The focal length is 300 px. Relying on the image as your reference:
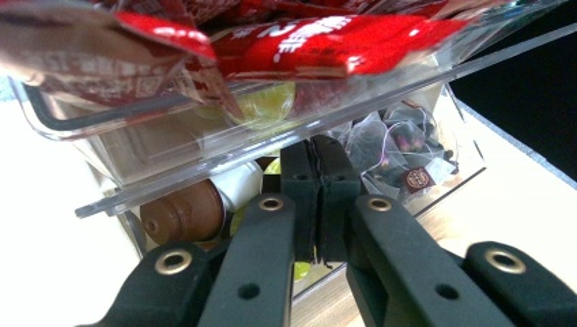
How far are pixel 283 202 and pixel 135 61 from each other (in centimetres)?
5.4

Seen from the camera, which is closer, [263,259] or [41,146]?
[263,259]

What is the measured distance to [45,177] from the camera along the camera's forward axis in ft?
0.87

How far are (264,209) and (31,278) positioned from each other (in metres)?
0.24

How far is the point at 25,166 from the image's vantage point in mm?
269

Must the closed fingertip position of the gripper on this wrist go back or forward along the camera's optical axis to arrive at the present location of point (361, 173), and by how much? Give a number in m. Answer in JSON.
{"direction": "forward", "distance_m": 0.120}

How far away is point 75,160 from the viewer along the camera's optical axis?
281 mm

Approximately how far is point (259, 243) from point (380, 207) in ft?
0.11

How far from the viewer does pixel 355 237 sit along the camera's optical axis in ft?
0.26

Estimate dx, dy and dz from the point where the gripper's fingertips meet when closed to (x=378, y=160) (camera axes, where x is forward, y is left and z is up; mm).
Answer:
(126, -63, 5)

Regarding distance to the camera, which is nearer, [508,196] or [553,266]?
[553,266]

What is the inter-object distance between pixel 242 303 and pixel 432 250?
40 mm

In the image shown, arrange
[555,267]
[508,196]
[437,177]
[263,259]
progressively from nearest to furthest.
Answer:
[263,259] → [437,177] → [555,267] → [508,196]

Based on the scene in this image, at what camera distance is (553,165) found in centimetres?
41.6

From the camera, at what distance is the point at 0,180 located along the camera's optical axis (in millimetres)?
258

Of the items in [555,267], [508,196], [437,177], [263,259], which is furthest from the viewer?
[508,196]

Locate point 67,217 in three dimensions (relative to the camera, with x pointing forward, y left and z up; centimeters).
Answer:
(24.5, 18.5, -4.5)

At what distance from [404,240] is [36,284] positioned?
266 mm

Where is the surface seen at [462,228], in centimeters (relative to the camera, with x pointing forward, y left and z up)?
(29.7, -17.5, -6.5)

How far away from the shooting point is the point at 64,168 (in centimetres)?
27.3

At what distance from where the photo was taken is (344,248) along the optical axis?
0.09 metres

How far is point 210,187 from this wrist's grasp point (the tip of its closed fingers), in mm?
93

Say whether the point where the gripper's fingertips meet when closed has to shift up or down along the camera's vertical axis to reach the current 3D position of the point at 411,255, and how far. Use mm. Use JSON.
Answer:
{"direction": "down", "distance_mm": 17}

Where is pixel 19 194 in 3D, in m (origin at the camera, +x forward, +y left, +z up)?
(0.253, 0.232, -0.026)

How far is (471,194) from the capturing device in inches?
12.85

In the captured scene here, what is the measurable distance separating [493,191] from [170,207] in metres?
0.34
